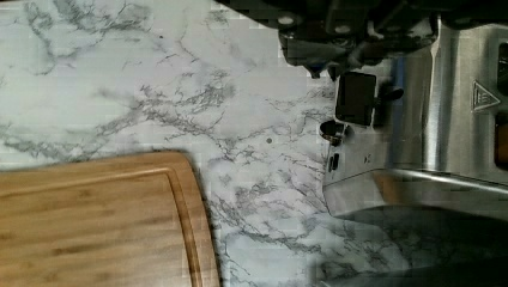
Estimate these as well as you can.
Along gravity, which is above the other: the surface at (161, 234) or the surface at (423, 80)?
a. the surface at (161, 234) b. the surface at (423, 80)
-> b.
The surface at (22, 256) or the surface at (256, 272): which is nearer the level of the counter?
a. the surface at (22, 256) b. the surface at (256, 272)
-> b.
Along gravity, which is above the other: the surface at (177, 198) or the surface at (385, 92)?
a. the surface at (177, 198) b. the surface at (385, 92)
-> b.
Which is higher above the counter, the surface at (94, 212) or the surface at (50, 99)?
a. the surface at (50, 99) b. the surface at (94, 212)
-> b.
